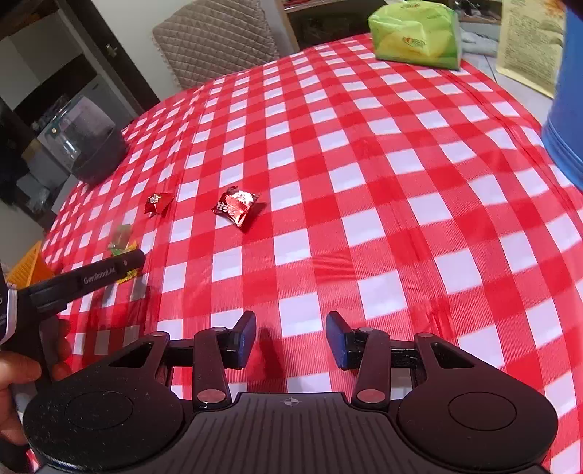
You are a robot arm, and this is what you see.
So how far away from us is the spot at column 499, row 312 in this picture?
About 13.5 cm

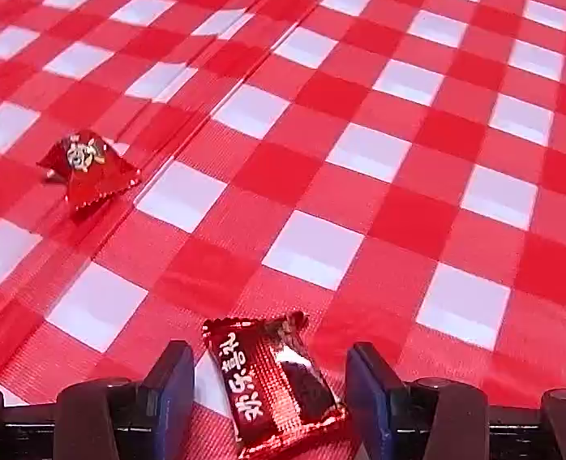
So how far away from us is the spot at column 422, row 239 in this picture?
About 21.9 cm

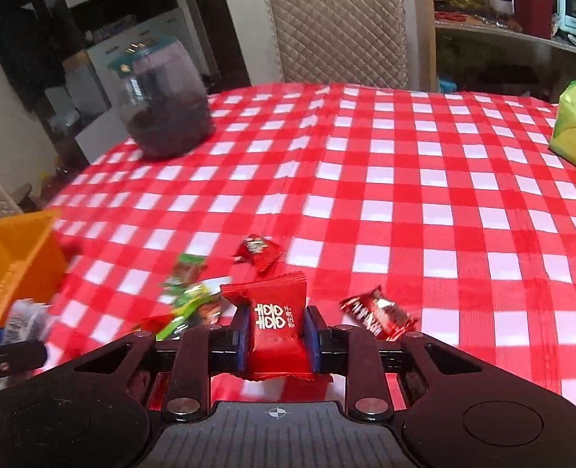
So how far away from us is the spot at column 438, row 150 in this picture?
About 33.4 cm

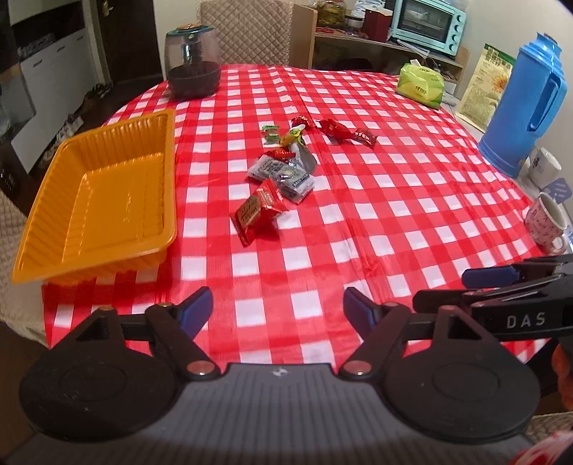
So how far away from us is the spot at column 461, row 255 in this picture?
About 30.5 cm

